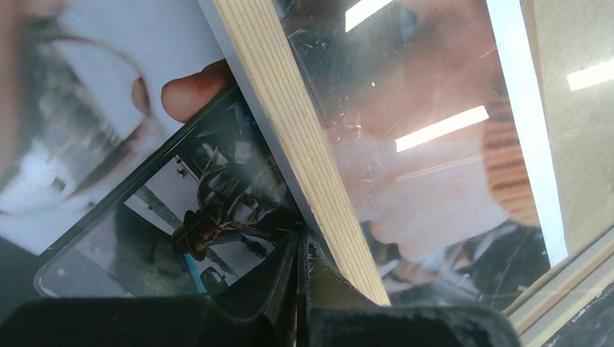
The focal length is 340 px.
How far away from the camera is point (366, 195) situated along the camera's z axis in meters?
0.159

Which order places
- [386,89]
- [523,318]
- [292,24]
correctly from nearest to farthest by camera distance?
[292,24] → [386,89] → [523,318]

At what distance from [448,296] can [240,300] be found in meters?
0.174

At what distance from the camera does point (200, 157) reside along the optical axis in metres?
0.124

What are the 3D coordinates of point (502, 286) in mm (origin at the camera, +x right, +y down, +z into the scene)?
(134, 78, 226)

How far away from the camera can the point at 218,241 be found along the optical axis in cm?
13.7

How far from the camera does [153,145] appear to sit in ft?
0.382

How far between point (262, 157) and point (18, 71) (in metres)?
0.076

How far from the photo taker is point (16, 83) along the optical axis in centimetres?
9.8

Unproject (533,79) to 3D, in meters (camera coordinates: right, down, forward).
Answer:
(0.121, -0.050, 0.177)

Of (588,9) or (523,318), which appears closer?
(588,9)

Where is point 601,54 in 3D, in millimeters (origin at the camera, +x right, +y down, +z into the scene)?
(179, -72, 201)

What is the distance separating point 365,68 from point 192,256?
10.2 cm

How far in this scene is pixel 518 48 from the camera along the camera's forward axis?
165 millimetres

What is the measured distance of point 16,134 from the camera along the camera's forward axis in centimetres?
10.1

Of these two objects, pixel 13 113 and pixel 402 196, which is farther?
pixel 402 196

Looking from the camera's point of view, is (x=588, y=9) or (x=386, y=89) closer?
(x=386, y=89)

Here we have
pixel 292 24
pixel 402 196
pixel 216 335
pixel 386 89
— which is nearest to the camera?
pixel 216 335

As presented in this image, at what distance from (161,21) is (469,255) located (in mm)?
197

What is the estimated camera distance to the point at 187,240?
13.2cm

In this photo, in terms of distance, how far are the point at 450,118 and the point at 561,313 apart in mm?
220

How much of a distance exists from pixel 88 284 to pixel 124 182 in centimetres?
4.0

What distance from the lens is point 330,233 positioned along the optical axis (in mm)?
139
